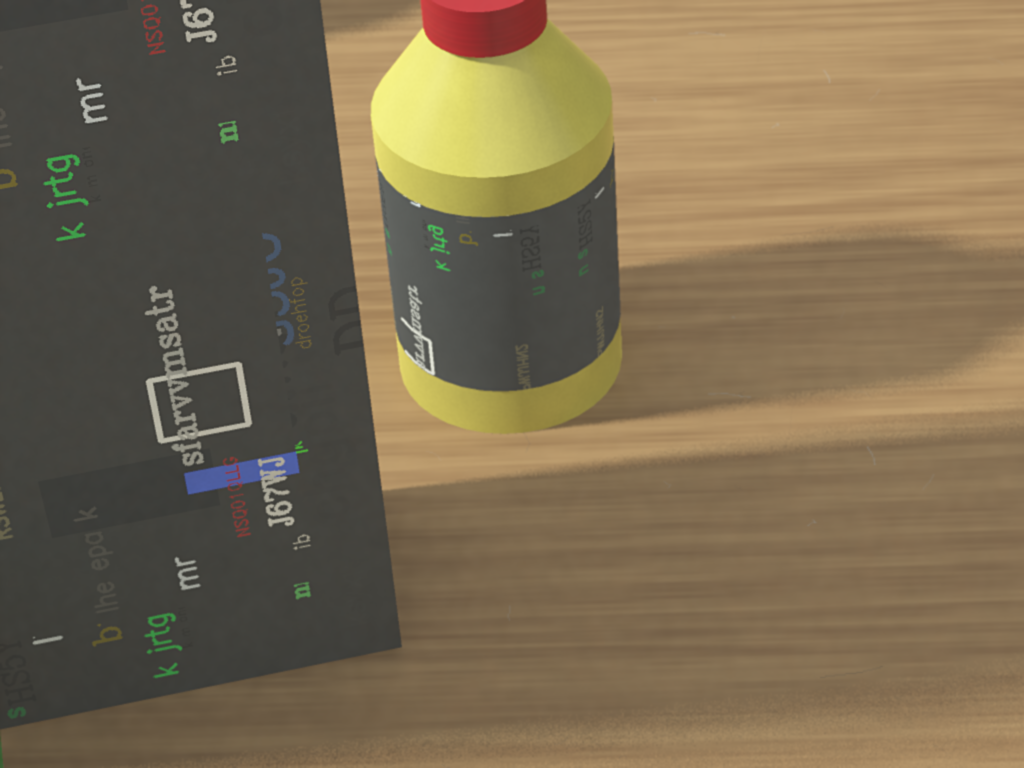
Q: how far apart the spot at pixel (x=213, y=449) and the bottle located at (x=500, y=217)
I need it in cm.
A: Approx. 10.2 centimeters
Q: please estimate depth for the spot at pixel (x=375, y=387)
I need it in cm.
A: Approx. 70.4 centimeters
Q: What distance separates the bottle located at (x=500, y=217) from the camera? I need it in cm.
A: Approx. 63.9 centimeters
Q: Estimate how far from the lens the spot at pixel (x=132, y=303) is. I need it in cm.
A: Approx. 54.8 centimeters
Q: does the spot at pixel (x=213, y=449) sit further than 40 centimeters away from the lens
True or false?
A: True
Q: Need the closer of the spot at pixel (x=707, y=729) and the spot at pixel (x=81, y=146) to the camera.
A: The spot at pixel (x=81, y=146)
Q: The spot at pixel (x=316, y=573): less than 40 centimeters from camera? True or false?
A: False
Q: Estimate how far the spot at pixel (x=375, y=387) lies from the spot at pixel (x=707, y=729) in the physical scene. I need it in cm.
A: Approx. 14.6 centimeters
